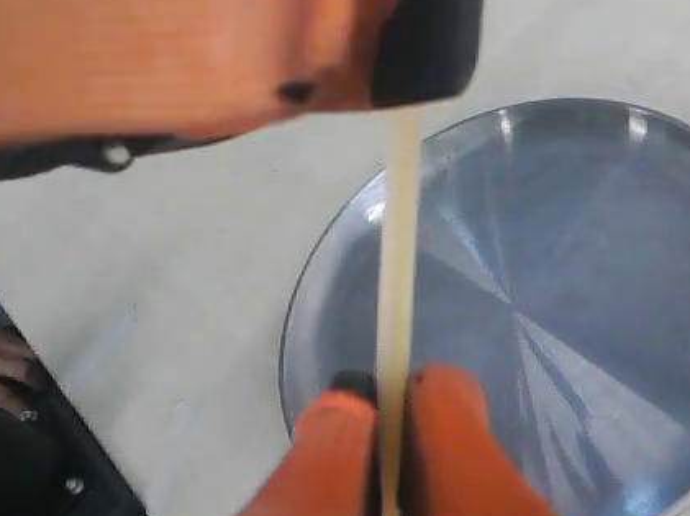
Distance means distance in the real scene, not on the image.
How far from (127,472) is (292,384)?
0.122 m

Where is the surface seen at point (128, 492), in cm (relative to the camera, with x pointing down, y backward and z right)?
(13.2, -47.8, -12.2)

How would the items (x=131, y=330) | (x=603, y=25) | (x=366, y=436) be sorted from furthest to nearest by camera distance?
(x=131, y=330) → (x=603, y=25) → (x=366, y=436)

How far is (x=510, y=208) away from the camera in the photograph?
0.451 m

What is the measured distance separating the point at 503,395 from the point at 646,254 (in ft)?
0.327

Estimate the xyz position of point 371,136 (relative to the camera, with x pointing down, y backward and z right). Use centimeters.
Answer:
(-8.4, -55.2, 1.8)

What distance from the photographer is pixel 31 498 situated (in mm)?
469

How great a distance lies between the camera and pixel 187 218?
1.981ft

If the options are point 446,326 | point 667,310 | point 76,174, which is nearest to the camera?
point 667,310

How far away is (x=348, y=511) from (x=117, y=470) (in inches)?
17.60

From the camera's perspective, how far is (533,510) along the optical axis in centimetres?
8.1

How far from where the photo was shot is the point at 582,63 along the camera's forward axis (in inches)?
19.27

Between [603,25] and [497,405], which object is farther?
[603,25]

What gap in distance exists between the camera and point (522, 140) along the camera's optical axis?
0.466 m

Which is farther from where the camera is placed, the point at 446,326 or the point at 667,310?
the point at 446,326

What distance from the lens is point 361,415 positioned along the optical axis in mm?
100

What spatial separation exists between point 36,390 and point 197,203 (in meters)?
0.166

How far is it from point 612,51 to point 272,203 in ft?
0.806

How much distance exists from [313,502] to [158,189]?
1.926 ft

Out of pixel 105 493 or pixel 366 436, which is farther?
pixel 105 493

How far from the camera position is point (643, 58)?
18.41 inches

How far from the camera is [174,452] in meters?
0.483

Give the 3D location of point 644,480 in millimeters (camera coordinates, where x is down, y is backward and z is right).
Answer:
(94, -341, 127)
